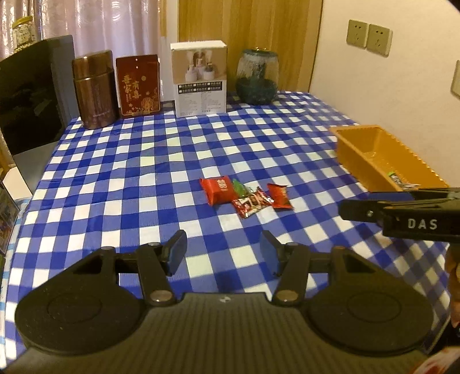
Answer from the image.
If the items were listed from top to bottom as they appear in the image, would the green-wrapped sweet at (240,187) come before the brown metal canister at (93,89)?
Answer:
no
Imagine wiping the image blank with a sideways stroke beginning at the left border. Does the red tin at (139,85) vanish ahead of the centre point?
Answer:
yes
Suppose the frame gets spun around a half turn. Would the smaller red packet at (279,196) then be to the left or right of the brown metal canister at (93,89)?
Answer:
left
